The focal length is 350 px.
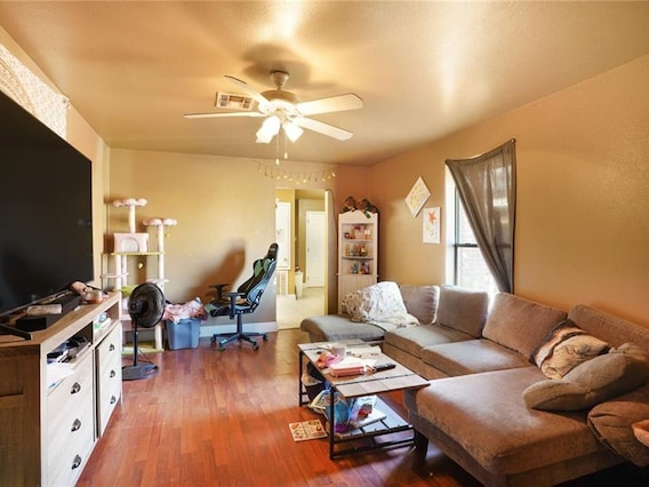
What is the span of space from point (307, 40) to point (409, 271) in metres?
3.22

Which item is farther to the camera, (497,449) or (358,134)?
(358,134)

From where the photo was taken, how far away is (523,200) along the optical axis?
2.96m

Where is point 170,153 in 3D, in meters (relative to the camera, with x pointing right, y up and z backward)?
(-2.00, 1.16, -4.48)

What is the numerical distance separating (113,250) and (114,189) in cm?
77

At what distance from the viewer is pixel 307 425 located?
241cm

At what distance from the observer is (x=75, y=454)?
170 cm

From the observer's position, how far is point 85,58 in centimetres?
212

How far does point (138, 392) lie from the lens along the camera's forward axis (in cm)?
293

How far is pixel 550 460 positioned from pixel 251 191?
423 centimetres

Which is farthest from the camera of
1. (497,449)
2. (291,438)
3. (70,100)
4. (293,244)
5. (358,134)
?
(293,244)

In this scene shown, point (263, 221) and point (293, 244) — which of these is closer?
point (263, 221)

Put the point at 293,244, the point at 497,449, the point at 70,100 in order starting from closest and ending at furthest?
the point at 497,449, the point at 70,100, the point at 293,244

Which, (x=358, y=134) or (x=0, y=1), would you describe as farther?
(x=358, y=134)

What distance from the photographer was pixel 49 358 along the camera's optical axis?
65.3 inches

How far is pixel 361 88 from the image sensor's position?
2.55 metres

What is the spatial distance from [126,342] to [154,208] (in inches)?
67.5

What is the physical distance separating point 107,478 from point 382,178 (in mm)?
4452

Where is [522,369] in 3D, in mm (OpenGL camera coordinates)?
(1300, -829, -2289)

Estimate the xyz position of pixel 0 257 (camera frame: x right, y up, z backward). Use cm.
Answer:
(-132, -6, -140)

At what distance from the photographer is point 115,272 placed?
13.3 feet

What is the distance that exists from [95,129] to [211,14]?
255cm

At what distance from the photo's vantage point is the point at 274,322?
4981 mm
